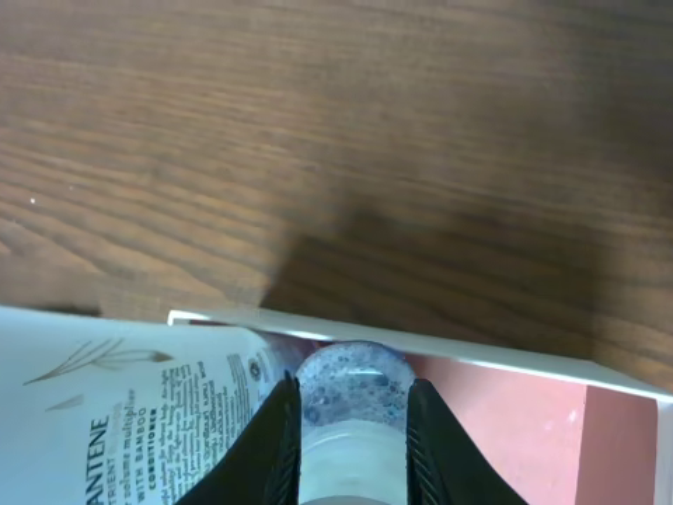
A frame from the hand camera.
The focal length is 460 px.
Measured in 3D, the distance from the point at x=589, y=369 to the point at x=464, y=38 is 20.0 centimetres.
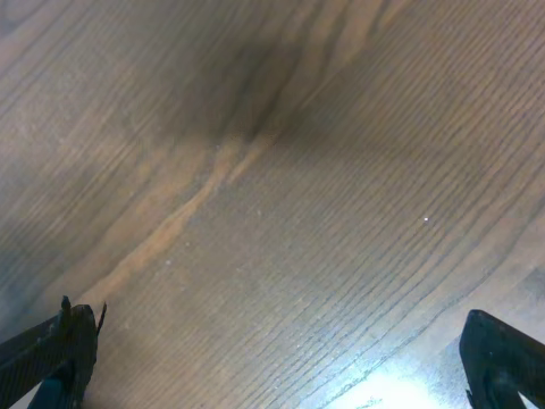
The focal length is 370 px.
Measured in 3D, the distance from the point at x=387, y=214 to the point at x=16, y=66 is 34.3 centimetres.
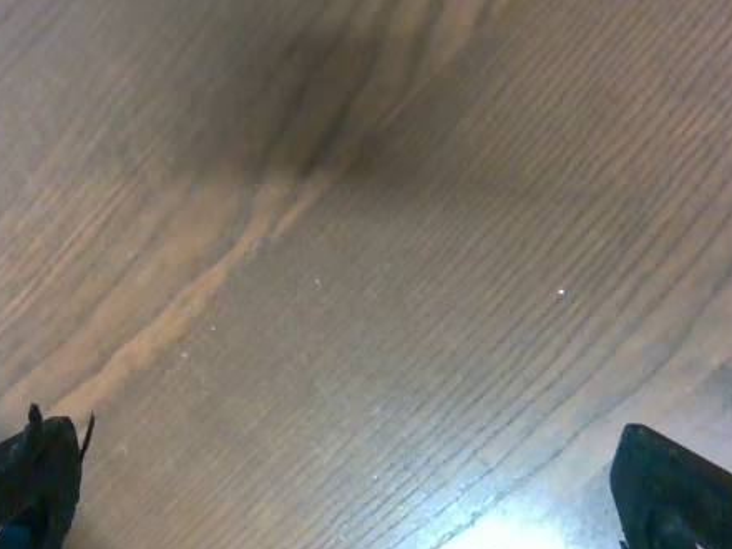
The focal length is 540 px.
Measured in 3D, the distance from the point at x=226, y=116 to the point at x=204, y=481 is 19.1 centimetres.
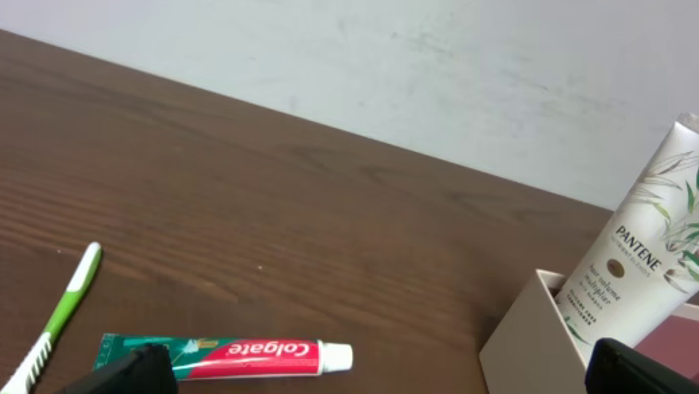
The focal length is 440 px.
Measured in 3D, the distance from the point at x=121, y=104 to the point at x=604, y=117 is 61.2 centimetres.
